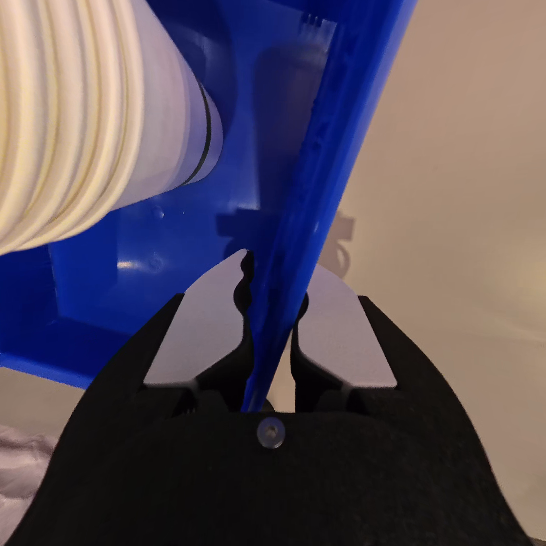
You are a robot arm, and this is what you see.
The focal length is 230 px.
- What's the z-distance of the bin wall near <339, 148> from the camera?
- 6.8 cm
- The surface at <245, 187> or the surface at <285, 488>: which one is nearer the camera?
- the surface at <285, 488>
- Give the depth of the surface at <253, 185> relative to the camera.
- 16.0 cm
